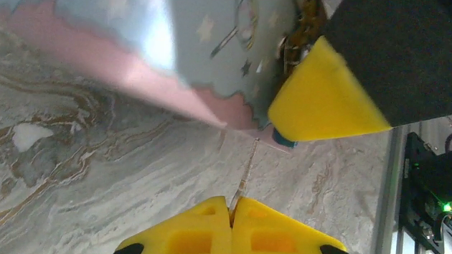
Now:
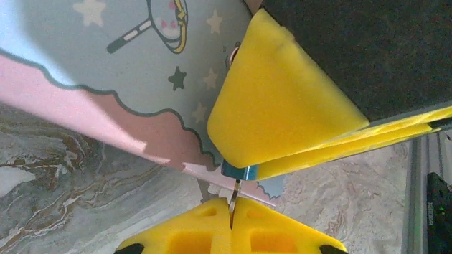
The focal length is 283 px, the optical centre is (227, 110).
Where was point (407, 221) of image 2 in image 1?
[385, 175]
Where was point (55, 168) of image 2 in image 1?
[70, 125]
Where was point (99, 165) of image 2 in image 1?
[110, 122]
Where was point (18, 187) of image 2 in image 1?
[38, 142]
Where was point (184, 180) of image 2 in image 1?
[189, 136]
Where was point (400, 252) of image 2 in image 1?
[377, 200]
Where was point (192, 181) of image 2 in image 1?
[196, 136]
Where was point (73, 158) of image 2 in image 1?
[86, 116]
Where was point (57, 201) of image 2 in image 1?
[75, 155]
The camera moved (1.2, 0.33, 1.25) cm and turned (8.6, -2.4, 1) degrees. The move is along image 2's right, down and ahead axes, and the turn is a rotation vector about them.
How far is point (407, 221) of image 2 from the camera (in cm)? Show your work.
In image 1: (385, 175)
Lens distortion: small
Without the rotation = (385, 175) rotated by (-8.6, 2.4, -1) degrees = (411, 221)
Shift in x = 411 - 407 = 4 px, too small to triangulate
Depth by eye ≈ 34.7 cm
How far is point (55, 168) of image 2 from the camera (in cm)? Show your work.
In image 1: (70, 125)
Lens distortion: small
Without the rotation = (70, 125) rotated by (-8.6, 2.4, -1) degrees = (83, 170)
Shift in x = 83 - 55 = 28 px
Pixels from centre = 83 - 227 = -144 px
Depth = (focal length · move right - pixels from centre · move ahead) / shift = (283 · 1.2 - (-144) · 1.25) / 28 = (339.6 - (-180)) / 28 = 519.6 / 28 = 18.6 cm
